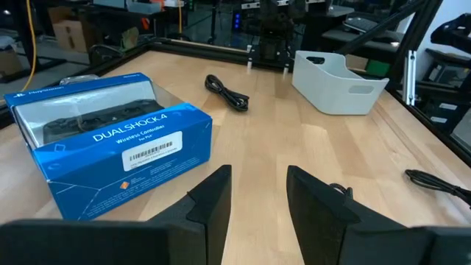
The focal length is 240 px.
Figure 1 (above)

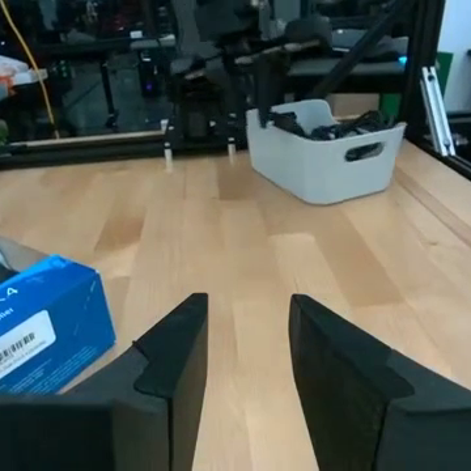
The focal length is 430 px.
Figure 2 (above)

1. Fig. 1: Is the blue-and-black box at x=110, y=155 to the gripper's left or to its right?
Left.
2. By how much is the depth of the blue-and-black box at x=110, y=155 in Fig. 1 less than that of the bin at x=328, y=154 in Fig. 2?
26.1 cm.
